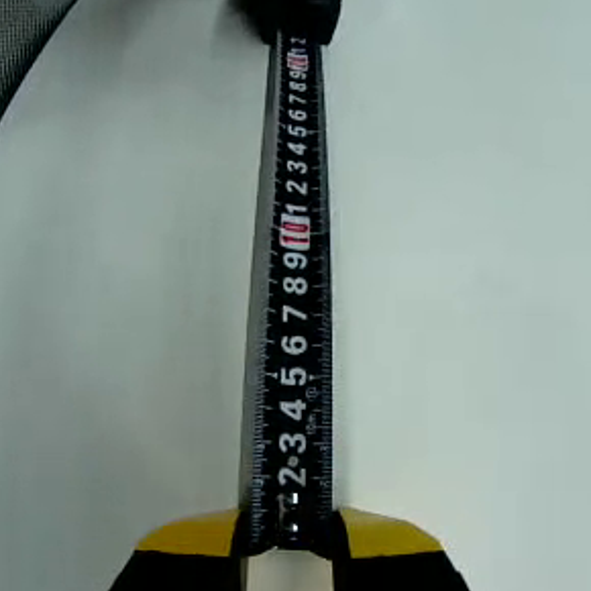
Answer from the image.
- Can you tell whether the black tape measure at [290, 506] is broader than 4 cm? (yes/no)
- no
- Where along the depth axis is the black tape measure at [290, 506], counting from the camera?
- approx. 10.7 cm
